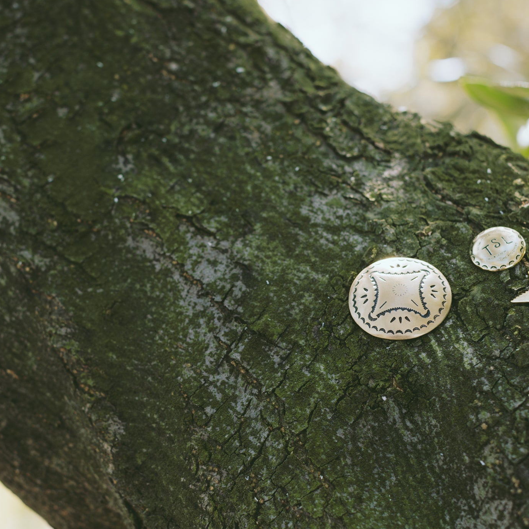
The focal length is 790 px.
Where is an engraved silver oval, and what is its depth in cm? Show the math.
Location: (399, 298)
Edges: (349, 303), (451, 293)
Span in pixels = sqrt((451 - 349)**2 + (303 - 293)**2) = 102 px
Actual span ~ 3.6 cm
Depth = focal length * actual span / span in pixels = 790 * 3.6 / 102 = 27.9 cm
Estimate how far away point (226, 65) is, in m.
0.34
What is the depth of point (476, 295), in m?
0.28
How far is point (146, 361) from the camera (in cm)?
29.5
